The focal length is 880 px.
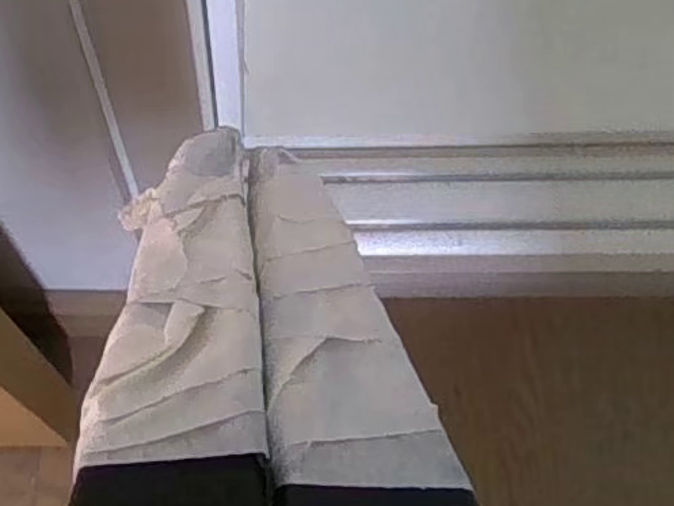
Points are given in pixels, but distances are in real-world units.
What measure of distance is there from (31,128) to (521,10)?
46.3 centimetres

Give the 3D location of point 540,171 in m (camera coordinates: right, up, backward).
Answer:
(0.145, 0.062, -0.703)

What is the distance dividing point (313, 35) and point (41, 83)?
0.374m

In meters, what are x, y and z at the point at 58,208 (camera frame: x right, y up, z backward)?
(-0.163, 0.026, -0.503)

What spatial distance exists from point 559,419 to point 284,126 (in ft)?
0.973

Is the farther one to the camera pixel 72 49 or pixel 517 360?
pixel 517 360

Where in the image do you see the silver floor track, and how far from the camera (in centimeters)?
[642,204], 70.0 centimeters

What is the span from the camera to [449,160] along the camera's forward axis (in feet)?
2.294

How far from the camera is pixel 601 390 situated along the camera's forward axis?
2.354 ft

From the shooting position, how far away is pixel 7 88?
1.250 ft

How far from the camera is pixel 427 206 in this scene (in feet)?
2.244

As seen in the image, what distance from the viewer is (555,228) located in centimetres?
68.8

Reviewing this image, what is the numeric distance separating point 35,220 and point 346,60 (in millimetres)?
309

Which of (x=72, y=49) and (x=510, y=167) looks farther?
(x=510, y=167)

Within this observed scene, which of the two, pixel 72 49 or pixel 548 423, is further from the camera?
pixel 548 423

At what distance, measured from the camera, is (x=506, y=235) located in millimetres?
683

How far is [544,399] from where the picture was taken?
27.99 inches

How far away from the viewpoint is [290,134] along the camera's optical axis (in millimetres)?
690
